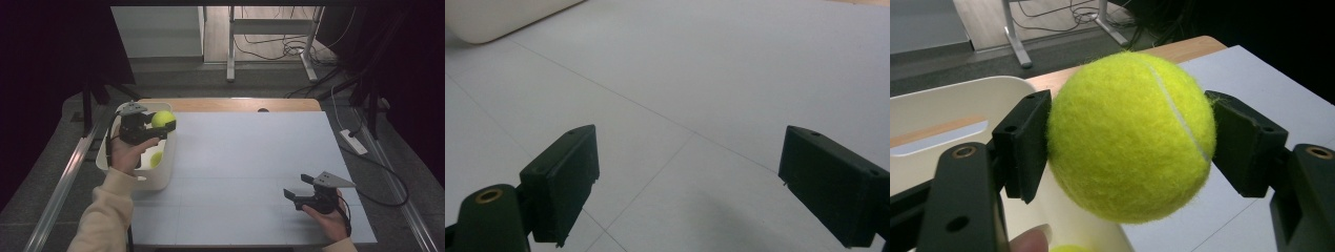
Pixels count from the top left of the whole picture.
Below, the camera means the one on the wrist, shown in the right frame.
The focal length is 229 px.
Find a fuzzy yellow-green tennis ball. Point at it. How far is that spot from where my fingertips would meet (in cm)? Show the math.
Where the fingertips would meet: at (1122, 116), depth ~ 10.8 cm
Fuzzy yellow-green tennis ball: at (1131, 132), depth ~ 7.6 cm
Forward = object depth - fingertip depth = 7.6 - 10.8 = -3.2 cm
Right of the fingertips ~ 0.2 cm
Down from the fingertips ~ 0.7 cm
Distance = sqrt(forward**2 + right**2 + down**2) = sqrt((-3.2)**2 + 0.2**2 + 0.7**2) = 3.3 cm
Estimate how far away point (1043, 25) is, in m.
1.915
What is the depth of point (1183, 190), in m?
0.082
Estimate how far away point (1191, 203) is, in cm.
30.3
